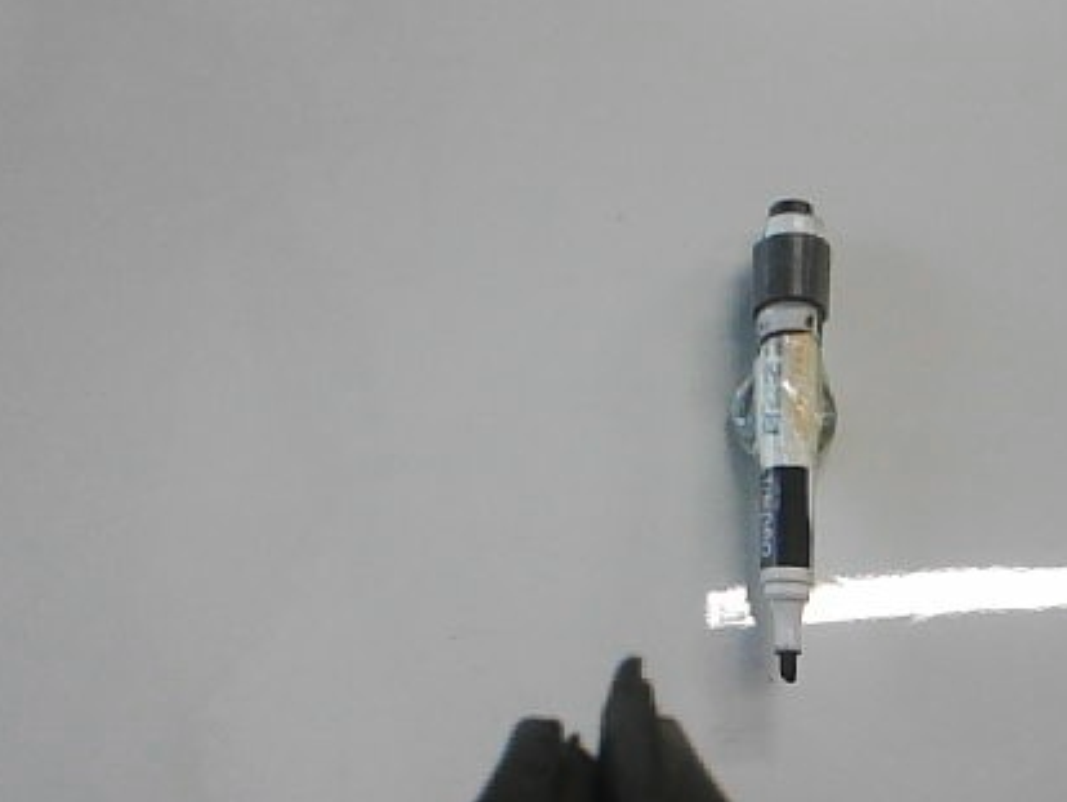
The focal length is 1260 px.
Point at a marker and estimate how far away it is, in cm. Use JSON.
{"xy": [787, 408], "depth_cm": 34.9}
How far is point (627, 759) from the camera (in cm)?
11.4
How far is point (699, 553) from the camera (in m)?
0.368
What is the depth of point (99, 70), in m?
0.391
